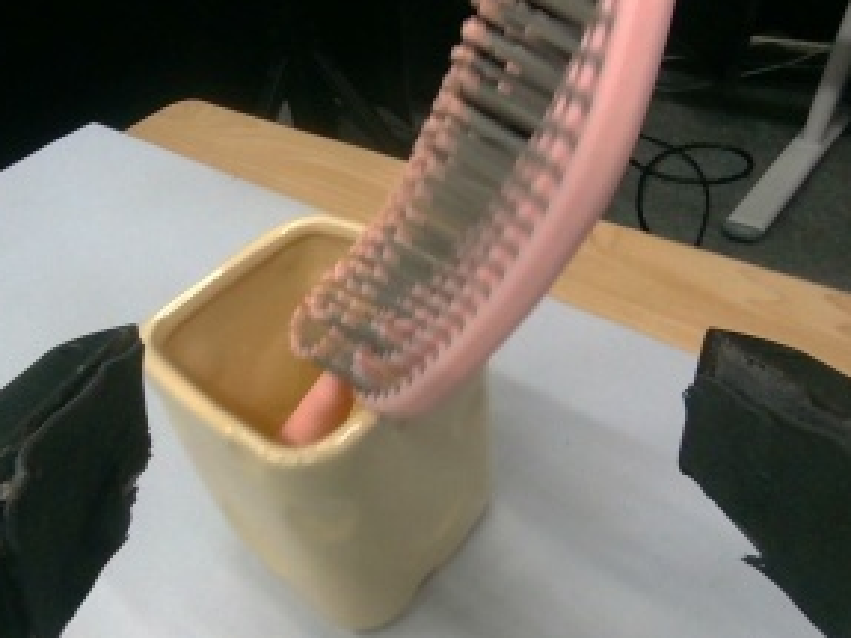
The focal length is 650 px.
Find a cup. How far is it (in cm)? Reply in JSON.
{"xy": [330, 461], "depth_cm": 14.9}
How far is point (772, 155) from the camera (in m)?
1.416
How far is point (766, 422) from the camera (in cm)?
7.6
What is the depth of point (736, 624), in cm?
20.6
